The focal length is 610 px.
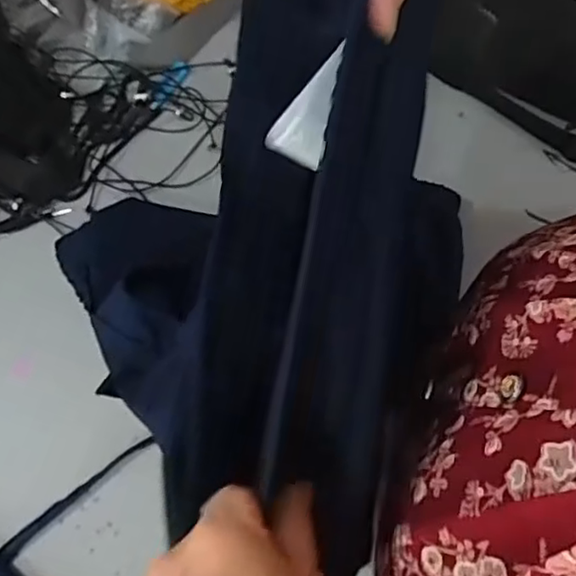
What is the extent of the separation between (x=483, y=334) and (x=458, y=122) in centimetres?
38.5

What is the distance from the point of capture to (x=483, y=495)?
251 mm

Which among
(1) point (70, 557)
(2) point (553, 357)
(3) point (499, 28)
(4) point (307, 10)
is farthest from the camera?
(3) point (499, 28)

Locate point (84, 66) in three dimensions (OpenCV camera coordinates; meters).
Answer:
(-0.227, -0.250, 0.683)

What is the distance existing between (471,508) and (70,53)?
64.3cm

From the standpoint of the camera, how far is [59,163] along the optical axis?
2.124ft

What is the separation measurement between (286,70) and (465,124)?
0.366m

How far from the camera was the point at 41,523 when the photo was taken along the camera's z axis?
541 millimetres

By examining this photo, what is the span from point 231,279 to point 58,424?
1.000 ft

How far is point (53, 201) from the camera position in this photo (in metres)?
0.655

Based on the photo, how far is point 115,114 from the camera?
690mm

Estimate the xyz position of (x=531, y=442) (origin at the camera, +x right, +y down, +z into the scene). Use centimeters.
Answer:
(9.5, 5.9, 23.9)

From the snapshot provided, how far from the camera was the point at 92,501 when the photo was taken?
544mm

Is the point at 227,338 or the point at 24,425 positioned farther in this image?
the point at 24,425

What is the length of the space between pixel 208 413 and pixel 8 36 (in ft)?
1.851

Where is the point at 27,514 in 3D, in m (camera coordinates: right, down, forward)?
(-0.207, 0.178, 0.543)

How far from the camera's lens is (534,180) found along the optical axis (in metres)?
0.597

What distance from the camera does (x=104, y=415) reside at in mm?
557

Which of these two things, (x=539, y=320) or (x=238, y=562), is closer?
(x=238, y=562)

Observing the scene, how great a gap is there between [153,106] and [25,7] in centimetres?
17.1

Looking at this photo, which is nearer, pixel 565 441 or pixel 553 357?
pixel 565 441

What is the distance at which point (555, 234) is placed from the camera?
1.067ft

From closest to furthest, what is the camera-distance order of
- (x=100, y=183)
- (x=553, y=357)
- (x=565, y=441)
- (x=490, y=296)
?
(x=565, y=441) → (x=553, y=357) → (x=490, y=296) → (x=100, y=183)
